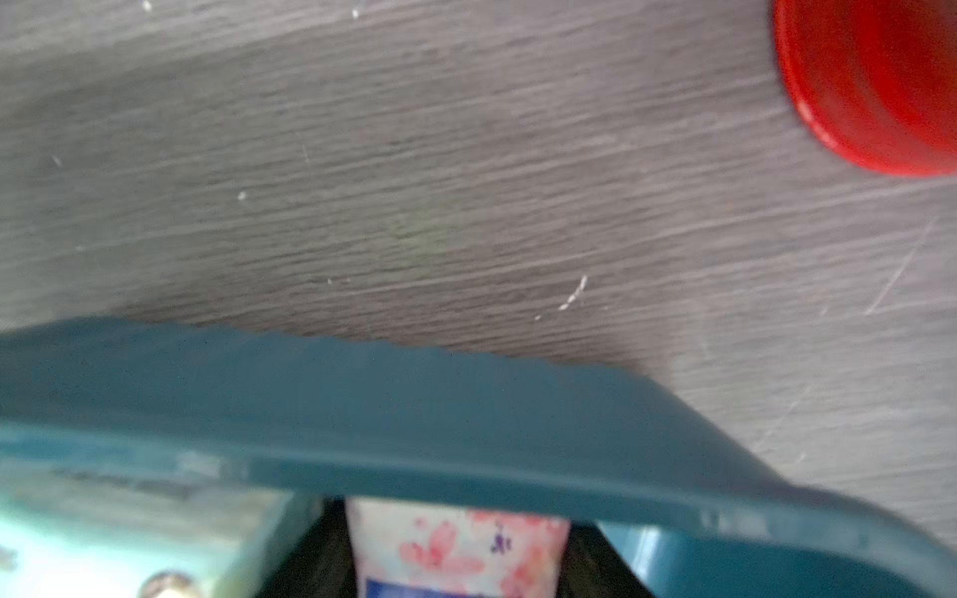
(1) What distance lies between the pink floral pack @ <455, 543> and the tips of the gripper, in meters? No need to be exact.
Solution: Around 0.04 meters to the pink floral pack @ <455, 543>.
